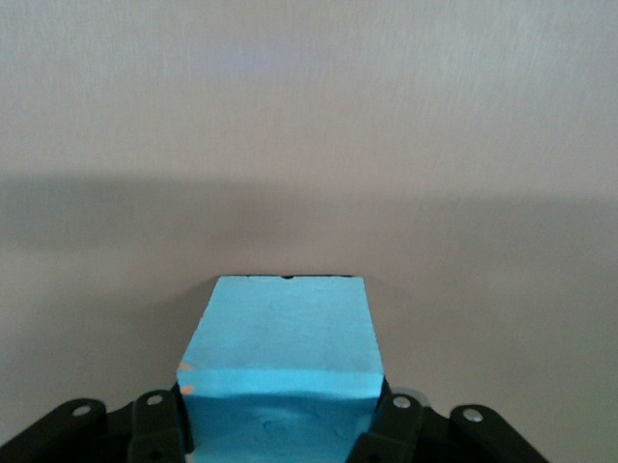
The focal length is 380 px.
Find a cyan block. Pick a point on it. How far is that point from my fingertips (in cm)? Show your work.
Where the fingertips would meet: at (288, 377), depth ≈ 16.4 cm
Cyan block: at (282, 373), depth ≈ 10.8 cm
Forward = object depth - fingertip depth = 10.8 - 16.4 = -5.6 cm
Right of the fingertips ≈ 0.2 cm
Down from the fingertips ≈ -2.2 cm
Straight-line distance = sqrt(forward^2 + right^2 + down^2) = sqrt((-5.6)^2 + 0.2^2 + (-2.2)^2) = 6.0 cm
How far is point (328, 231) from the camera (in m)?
0.157
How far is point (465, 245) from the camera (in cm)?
16.0
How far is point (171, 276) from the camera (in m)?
0.161
